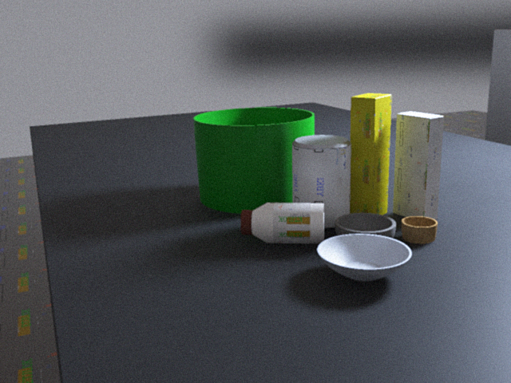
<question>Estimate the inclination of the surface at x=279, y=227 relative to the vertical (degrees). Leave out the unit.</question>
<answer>8</answer>
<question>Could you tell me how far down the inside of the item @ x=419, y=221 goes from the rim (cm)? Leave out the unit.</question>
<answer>2</answer>
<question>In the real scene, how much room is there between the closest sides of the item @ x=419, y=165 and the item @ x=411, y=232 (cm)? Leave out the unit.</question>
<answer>3</answer>
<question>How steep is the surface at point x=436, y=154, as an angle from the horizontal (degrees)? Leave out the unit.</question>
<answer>90</answer>
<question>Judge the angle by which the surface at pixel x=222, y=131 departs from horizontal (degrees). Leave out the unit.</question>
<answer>89</answer>
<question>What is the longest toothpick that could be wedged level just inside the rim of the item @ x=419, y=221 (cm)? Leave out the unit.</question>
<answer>4</answer>
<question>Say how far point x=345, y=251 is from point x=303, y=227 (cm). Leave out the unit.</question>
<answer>6</answer>
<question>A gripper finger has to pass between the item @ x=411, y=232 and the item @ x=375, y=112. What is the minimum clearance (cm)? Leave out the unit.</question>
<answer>5</answer>
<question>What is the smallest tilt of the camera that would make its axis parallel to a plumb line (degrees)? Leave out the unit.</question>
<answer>74</answer>
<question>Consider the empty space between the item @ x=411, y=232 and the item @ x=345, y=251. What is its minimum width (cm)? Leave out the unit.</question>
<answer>6</answer>
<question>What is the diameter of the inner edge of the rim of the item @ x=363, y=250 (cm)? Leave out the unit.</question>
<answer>9</answer>
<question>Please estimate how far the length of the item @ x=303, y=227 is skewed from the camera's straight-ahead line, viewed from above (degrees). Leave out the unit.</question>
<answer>82</answer>
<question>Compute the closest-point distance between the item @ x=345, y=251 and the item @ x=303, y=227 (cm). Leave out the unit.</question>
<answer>3</answer>
